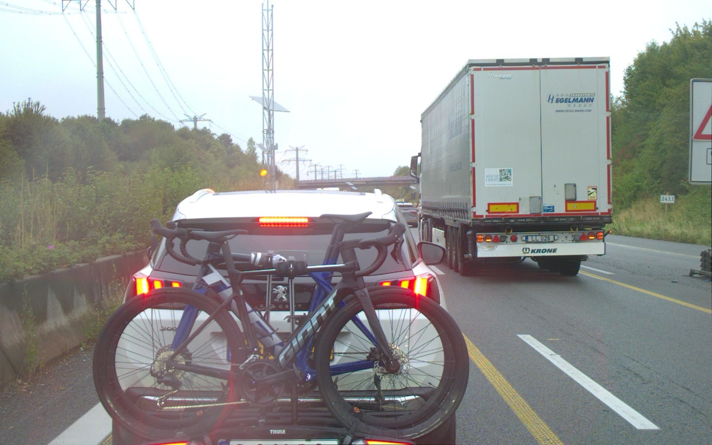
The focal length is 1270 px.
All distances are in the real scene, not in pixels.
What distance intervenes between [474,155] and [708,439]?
15.1m

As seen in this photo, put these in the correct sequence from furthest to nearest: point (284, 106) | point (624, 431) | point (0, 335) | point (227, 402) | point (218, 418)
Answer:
point (284, 106), point (0, 335), point (624, 431), point (227, 402), point (218, 418)

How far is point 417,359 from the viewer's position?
20.3ft

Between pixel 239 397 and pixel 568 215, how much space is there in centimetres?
1758

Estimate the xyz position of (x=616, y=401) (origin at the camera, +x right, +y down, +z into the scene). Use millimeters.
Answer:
(2022, 1400, 9789)

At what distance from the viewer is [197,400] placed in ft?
20.3

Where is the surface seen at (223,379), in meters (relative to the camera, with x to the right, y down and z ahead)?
(-0.63, 0.77, 6.13)

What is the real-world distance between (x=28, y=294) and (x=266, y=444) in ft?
20.2

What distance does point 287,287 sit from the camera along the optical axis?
5597mm

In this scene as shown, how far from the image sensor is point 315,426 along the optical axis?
5.53 metres

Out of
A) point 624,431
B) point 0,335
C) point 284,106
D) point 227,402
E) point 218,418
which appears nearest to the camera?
point 218,418

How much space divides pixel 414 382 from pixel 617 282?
18678 millimetres

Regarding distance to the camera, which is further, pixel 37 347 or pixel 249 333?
pixel 37 347

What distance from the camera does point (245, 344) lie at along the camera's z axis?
227 inches

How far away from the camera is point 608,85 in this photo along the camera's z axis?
22.6m

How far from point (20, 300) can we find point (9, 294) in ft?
0.84

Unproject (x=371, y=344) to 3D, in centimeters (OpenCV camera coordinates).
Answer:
(9, 61, 617)

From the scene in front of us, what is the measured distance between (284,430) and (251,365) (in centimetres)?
33

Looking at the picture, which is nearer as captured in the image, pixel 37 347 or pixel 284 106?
pixel 37 347

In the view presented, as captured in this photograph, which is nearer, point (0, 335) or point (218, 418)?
point (218, 418)

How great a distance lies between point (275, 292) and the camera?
5.89 metres

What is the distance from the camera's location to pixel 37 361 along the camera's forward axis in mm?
10309

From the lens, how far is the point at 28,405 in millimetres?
9482
